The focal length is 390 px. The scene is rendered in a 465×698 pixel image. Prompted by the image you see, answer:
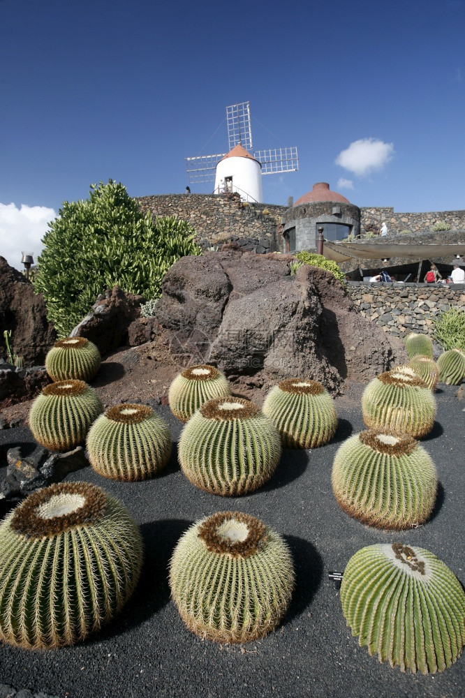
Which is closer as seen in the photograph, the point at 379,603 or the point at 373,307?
the point at 379,603

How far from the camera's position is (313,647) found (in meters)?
2.33

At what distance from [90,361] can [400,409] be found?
497cm

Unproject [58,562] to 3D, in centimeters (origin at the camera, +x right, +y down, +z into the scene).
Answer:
(-99, 121, 222)

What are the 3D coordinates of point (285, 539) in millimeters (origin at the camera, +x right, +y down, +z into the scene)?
(433, 1562, 3215)

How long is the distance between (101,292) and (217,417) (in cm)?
638

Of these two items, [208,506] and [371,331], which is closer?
[208,506]

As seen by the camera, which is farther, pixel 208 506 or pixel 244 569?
pixel 208 506

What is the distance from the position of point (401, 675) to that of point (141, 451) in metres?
2.74

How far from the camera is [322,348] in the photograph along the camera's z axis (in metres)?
6.88

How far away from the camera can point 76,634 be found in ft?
7.56

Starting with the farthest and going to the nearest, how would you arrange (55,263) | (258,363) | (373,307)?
1. (373,307)
2. (55,263)
3. (258,363)

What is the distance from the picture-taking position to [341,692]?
81.7 inches

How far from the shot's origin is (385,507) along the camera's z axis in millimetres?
3184

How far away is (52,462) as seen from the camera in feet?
14.2

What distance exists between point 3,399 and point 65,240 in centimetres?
421

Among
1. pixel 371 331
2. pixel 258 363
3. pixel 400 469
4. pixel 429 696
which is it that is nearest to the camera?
pixel 429 696

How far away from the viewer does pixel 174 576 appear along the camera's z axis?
2449mm

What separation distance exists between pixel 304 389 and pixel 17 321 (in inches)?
269

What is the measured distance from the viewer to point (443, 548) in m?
3.06

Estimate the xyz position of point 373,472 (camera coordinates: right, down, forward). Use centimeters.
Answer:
(118, 103, 327)

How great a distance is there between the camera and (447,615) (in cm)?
219

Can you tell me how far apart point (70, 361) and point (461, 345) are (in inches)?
391
